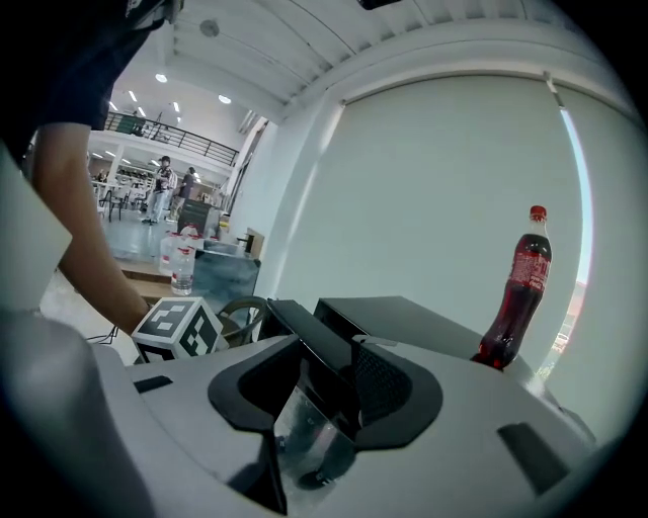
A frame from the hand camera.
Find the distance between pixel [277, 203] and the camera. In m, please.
About 1.197 m.
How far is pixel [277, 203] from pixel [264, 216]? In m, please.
About 0.245 m.
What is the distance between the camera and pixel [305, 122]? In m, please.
About 1.182 m.
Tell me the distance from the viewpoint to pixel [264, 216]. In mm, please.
About 1359 mm.
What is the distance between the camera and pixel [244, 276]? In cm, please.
About 115.1 cm.
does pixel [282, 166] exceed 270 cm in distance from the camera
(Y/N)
N.
